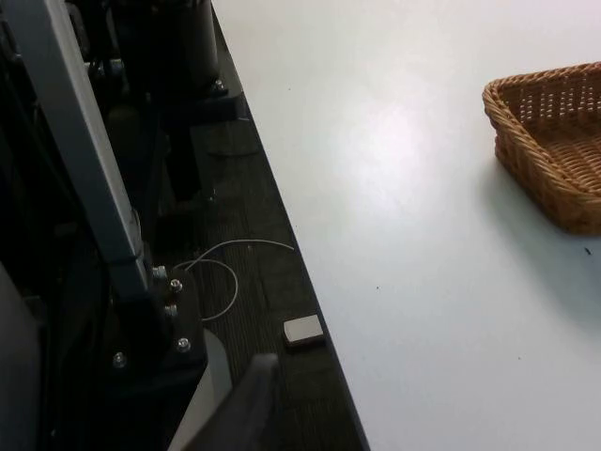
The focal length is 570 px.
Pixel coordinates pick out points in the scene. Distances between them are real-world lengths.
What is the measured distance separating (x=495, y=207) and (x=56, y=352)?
40.9cm

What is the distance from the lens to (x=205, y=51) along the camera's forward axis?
1.805ft

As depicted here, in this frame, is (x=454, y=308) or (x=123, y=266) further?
(x=454, y=308)

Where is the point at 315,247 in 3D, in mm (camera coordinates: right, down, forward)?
(14, 5, 525)

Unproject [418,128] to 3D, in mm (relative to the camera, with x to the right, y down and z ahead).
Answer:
(133, -127, 644)

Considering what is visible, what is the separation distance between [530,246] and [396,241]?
0.393 feet

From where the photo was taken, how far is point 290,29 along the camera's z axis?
31.31 inches

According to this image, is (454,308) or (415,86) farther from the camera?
(415,86)

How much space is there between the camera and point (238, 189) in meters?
1.73

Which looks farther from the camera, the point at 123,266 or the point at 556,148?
the point at 556,148

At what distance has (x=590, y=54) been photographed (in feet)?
2.44

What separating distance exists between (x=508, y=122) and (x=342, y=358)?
27.4 centimetres

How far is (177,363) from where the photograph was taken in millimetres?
371

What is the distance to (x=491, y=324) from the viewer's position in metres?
0.47

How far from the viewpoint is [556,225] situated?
1.770 ft

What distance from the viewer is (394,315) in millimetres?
474

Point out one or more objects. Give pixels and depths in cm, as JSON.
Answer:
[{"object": "small white block", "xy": [302, 329], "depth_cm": 132.7}]

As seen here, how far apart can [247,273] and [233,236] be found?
5.69 inches
